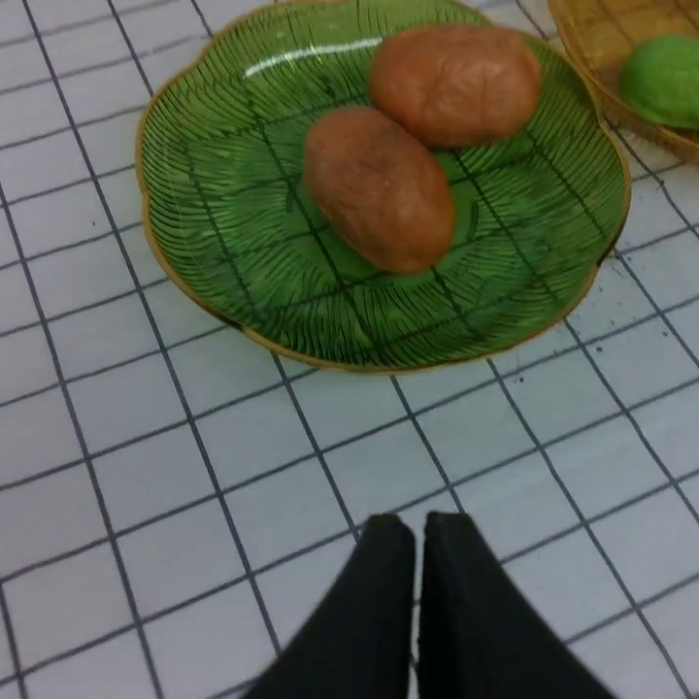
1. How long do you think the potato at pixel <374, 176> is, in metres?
0.088 m
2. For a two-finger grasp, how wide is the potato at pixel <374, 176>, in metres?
0.058 m
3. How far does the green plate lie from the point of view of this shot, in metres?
0.452 m
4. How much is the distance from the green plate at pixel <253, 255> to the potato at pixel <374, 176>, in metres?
0.086 m
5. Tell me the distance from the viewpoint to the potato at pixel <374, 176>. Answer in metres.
0.404 m
